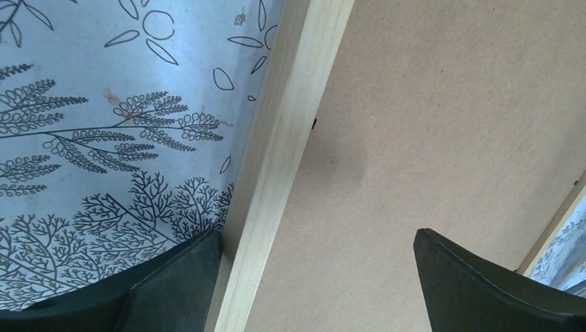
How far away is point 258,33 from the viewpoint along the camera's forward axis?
0.121 meters

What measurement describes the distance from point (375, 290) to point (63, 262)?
6.55 inches

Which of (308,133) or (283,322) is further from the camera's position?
(283,322)

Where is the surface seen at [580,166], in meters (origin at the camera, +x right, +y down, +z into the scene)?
(0.247, 0.000, 0.296)

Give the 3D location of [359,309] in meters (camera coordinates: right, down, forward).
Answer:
(0.042, 0.090, 0.227)

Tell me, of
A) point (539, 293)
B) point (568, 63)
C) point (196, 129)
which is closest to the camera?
point (539, 293)

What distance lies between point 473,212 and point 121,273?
0.218 meters

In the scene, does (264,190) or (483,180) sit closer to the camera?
(264,190)

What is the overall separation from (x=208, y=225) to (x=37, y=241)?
0.054 m

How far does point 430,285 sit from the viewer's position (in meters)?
0.122

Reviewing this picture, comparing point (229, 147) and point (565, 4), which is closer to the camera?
point (229, 147)

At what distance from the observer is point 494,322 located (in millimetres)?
76

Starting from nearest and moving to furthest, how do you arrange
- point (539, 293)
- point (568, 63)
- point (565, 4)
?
1. point (539, 293)
2. point (565, 4)
3. point (568, 63)

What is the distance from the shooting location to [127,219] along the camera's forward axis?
0.131m

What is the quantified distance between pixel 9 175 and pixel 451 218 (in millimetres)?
218

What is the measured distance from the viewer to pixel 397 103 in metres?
0.155

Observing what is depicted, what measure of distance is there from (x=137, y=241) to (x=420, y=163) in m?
0.132

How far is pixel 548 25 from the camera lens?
7.07 inches

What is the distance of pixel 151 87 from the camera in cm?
11.4

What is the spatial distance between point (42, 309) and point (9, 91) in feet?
0.193

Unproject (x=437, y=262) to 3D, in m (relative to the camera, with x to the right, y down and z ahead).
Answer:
(0.047, 0.031, 0.115)

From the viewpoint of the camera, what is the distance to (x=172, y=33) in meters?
0.110

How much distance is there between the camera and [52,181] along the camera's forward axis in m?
0.114
